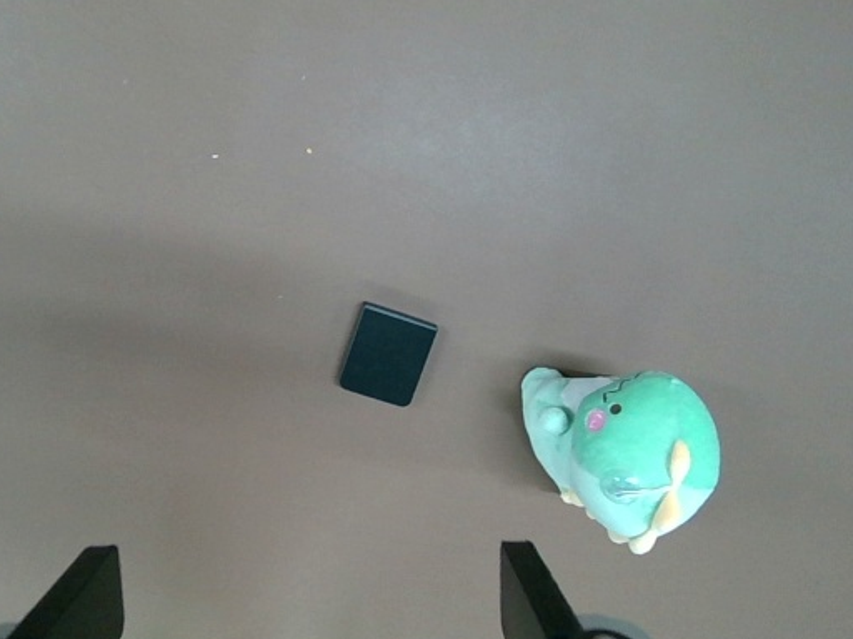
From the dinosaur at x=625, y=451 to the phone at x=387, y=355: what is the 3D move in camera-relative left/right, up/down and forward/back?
left 160 mm, up 60 mm, forward 147 mm
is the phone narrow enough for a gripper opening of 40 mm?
no
